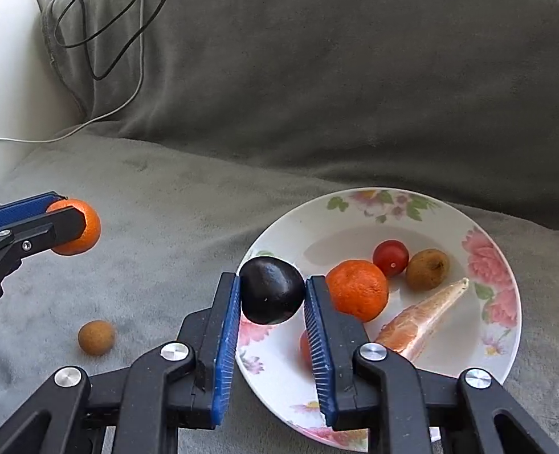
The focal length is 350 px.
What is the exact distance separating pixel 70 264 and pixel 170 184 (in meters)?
0.124

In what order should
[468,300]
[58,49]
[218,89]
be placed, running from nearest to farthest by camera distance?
[468,300] → [218,89] → [58,49]

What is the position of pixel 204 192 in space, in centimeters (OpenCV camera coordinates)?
(-6.9, -3.1, 31.5)

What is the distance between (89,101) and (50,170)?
12.8 cm

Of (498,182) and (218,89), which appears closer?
(498,182)

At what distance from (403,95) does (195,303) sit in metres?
0.221

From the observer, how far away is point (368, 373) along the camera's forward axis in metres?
0.076

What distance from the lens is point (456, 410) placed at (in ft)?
0.216

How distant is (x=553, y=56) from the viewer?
6.47 inches

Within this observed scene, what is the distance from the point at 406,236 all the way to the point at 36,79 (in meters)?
0.509

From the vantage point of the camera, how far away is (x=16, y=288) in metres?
0.260

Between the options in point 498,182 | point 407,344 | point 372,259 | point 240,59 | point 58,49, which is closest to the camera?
point 407,344

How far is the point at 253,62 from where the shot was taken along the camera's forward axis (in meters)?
0.281

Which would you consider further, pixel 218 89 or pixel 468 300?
pixel 218 89

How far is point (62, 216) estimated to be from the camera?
161mm

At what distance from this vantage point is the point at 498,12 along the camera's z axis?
0.166 m

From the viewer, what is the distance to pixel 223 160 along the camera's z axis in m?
0.349

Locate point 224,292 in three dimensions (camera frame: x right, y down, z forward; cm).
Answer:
(-1.7, 2.0, 10.6)

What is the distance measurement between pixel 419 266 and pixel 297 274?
120mm

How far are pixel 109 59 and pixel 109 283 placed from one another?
0.273 metres

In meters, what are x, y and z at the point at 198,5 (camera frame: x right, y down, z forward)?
(-0.071, -0.194, 0.259)

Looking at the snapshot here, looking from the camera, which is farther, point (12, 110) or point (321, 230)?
point (12, 110)

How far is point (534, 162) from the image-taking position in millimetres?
225
